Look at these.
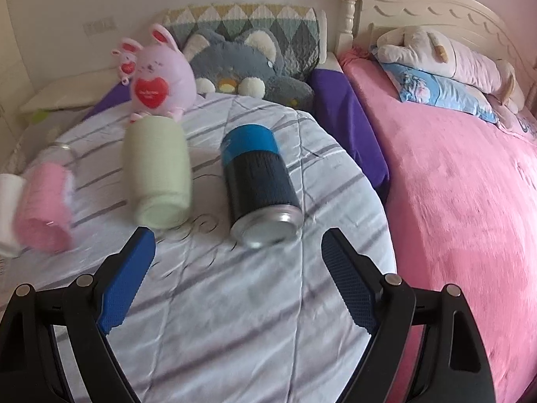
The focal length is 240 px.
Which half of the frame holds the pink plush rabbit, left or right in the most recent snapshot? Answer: left
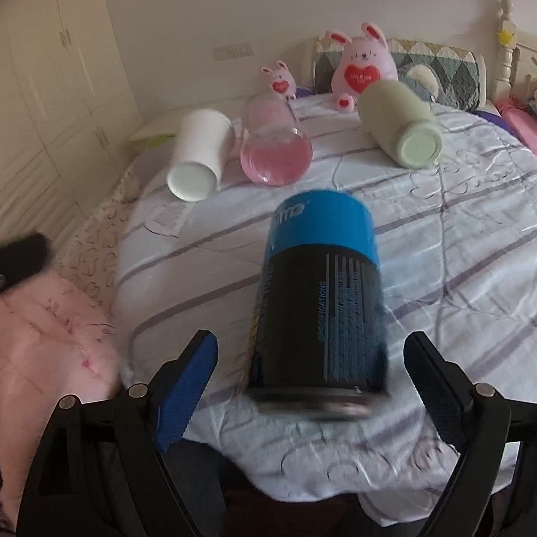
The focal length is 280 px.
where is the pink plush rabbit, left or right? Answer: right
